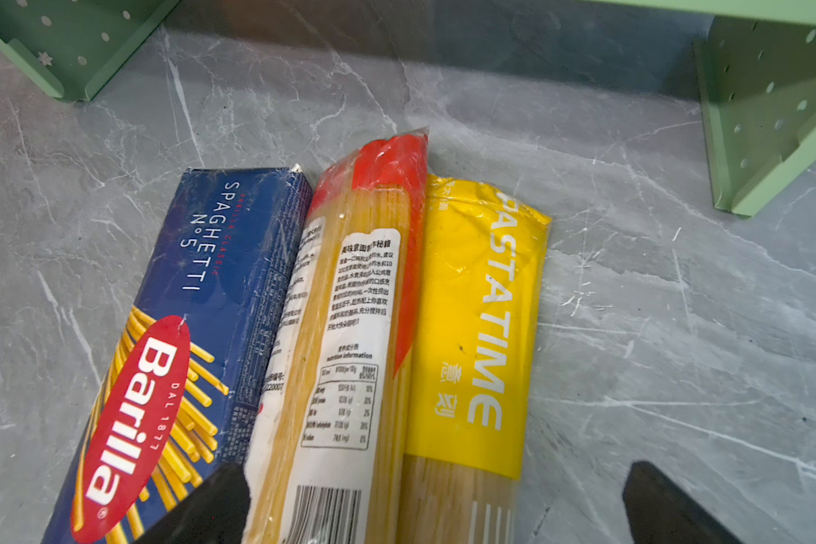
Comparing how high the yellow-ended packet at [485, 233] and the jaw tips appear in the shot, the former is higher.
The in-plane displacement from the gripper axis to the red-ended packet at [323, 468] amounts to 4.1 centimeters to the left and 3.5 centimeters down.
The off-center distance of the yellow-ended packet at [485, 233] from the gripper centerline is 2.7 centimeters to the right.
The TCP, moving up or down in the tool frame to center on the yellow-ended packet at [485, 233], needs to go 1.1 centimeters up.
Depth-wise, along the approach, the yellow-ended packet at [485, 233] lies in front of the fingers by 12.9 centimeters.
